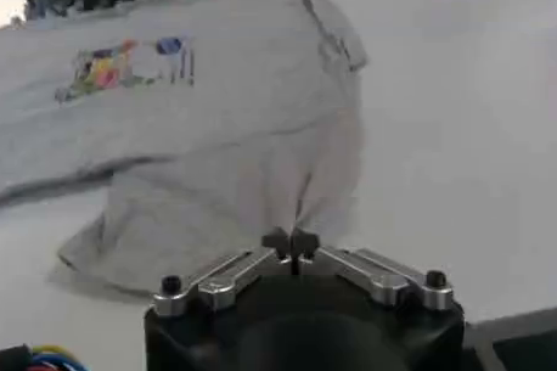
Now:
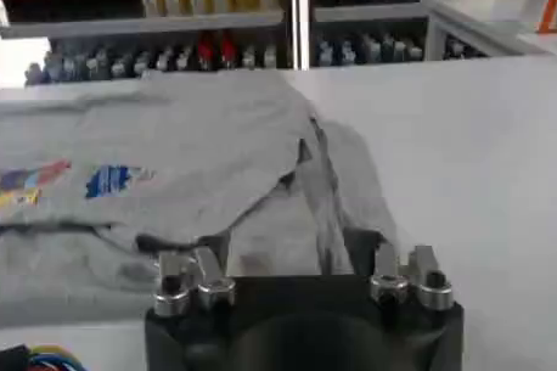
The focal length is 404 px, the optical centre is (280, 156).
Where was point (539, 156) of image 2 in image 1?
[439, 28]
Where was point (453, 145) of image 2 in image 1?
[375, 27]
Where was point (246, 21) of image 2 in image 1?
out of view
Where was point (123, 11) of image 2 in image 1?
out of view
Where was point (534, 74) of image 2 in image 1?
out of view
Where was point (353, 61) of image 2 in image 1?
out of view
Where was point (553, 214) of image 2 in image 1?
[437, 62]
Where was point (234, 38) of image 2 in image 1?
out of view
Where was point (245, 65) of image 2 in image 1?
out of view
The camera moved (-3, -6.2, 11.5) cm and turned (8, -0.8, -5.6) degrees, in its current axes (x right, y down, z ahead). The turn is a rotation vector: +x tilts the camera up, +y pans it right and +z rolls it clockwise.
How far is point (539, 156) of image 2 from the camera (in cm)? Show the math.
Match in image 1: (439, 28)
Lens distortion: small
Without the rotation = (439, 28) rotated by (-8, 0.8, 5.6) degrees = (449, 103)
Disparity in x = 449 - 539 = -90 px
Pixels from centre = 449 - 280 = 169 px
Depth = (focal length * move right - pixels from centre * move ahead) / disparity = (404 * (-3) - 169 * 11.5) / (-90) = (-1212 - 1943.5) / (-90) = -3155.5 / (-90) = 35.1 cm
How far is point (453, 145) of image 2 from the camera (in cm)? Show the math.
Match in image 1: (375, 27)
Lens distortion: small
Without the rotation = (375, 27) rotated by (-8, 0.8, 5.6) degrees = (387, 96)
Disparity in x = 387 - 453 = -66 px
Pixels from centre = 387 - 280 = 107 px
Depth = (focal length * move right - pixels from centre * move ahead) / disparity = (404 * (-3) - 107 * 11.5) / (-66) = (-1212 - 1230.5) / (-66) = -2442.5 / (-66) = 37.0 cm
